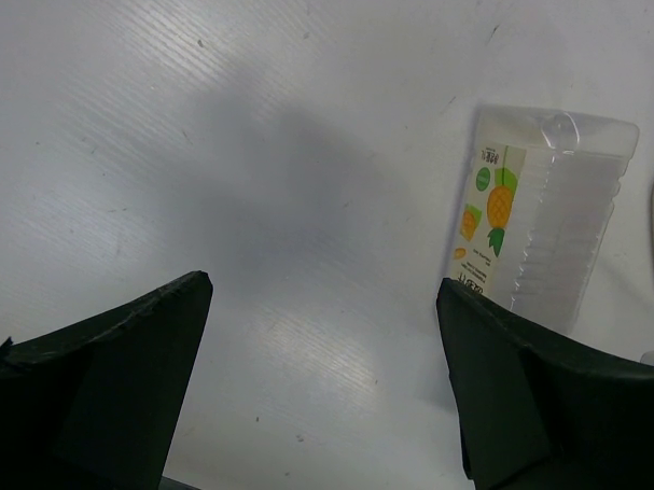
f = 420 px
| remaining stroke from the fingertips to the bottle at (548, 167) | 17.4 centimetres. |
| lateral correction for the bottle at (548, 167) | Right: 17.1 centimetres. |
